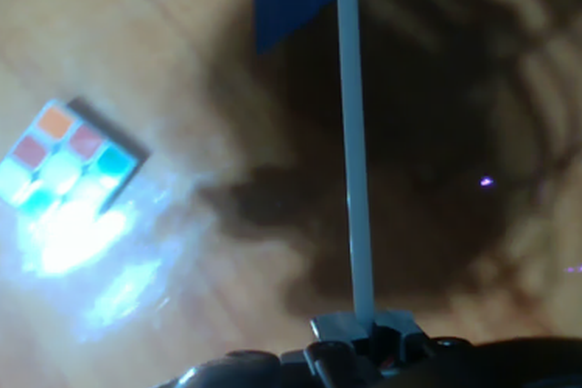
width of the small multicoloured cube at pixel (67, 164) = 5.4 cm
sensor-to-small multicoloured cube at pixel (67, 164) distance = 36.5 cm
